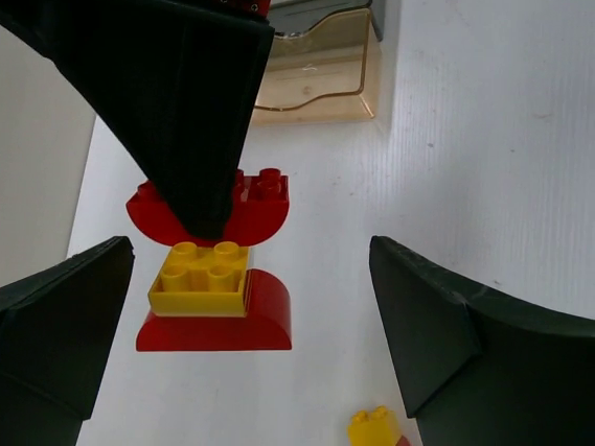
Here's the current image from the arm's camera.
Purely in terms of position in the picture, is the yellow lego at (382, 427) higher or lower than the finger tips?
lower
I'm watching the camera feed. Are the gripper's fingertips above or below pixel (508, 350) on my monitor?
above
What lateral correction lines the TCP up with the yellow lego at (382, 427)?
right: 92 mm
